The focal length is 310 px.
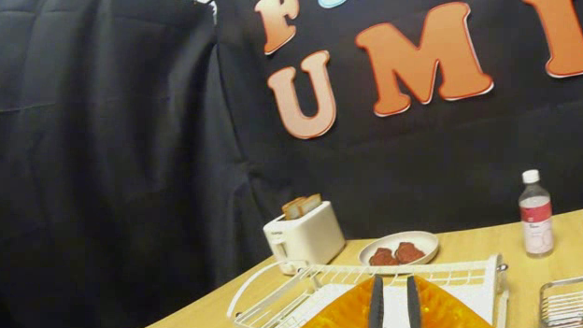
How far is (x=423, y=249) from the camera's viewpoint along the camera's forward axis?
2.151 ft

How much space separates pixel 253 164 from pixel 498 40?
1.011 metres

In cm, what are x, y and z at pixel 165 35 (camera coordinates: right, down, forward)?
(-59.5, -59.7, 114.7)

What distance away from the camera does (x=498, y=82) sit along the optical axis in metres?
0.611

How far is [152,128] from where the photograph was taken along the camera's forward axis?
3.555ft

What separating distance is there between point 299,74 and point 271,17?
0.316 m

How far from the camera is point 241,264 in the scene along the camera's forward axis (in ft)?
3.839

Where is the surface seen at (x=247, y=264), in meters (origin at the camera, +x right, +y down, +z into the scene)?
(-0.203, 0.456, 1.175)

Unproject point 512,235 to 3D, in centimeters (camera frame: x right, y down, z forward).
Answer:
(47.6, 19.5, 53.6)

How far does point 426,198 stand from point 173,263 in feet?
3.053

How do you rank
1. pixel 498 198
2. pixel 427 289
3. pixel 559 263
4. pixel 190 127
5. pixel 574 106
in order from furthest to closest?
1. pixel 190 127
2. pixel 498 198
3. pixel 574 106
4. pixel 559 263
5. pixel 427 289

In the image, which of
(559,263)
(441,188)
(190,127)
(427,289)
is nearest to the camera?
(427,289)

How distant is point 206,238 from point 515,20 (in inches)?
51.96

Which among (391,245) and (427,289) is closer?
(427,289)

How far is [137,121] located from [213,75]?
16.01 inches

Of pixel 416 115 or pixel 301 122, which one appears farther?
pixel 301 122

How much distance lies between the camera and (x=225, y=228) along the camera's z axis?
3.894 ft

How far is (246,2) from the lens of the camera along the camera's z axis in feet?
3.752

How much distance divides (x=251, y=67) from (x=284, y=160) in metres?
0.438

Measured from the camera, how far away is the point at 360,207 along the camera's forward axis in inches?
38.44

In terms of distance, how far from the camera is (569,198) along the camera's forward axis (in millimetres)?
542

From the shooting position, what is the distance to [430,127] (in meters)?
0.762

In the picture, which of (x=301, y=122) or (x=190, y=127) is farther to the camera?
(x=190, y=127)
